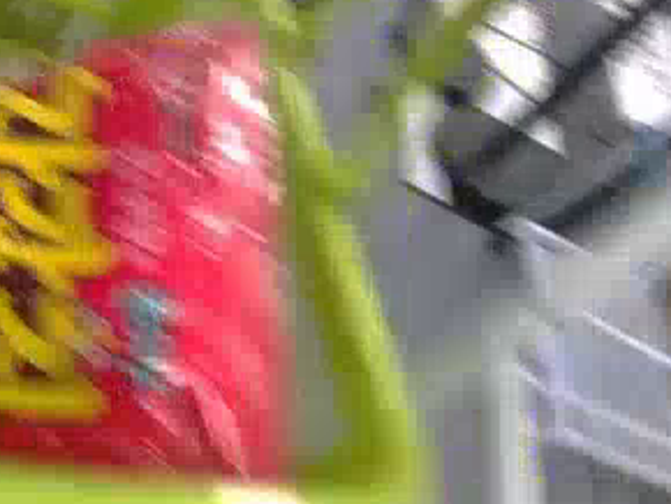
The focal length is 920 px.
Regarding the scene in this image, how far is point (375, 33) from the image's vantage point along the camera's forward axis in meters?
2.339

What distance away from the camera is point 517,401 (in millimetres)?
355

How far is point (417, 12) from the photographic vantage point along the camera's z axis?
2513mm

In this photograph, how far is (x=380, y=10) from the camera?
2.416 m

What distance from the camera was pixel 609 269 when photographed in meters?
0.338

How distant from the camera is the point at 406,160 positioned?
2.107 metres

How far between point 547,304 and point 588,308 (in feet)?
0.051

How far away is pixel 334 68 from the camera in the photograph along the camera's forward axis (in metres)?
2.151

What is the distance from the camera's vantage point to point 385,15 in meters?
2.414

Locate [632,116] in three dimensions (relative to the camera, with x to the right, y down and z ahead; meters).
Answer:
(0.897, -0.414, 2.893)

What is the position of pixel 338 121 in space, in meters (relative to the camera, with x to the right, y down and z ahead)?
(0.004, -0.291, 2.040)

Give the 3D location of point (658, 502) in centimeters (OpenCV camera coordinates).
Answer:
(65.0, 51.2, 192.7)

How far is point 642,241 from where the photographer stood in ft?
1.077
